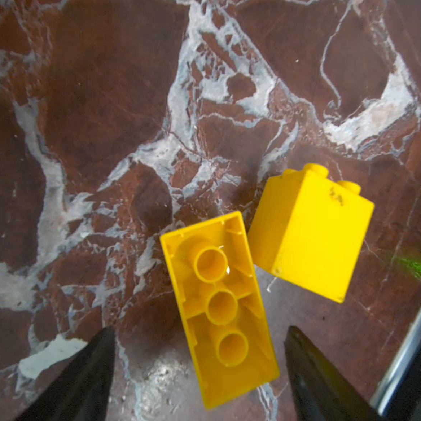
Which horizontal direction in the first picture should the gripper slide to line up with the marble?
left

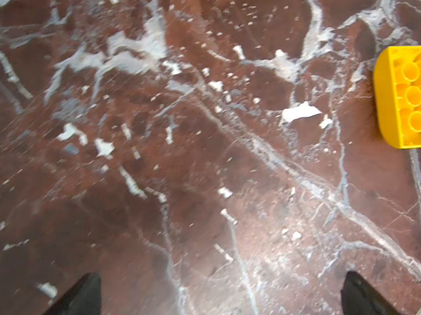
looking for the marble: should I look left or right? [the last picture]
left

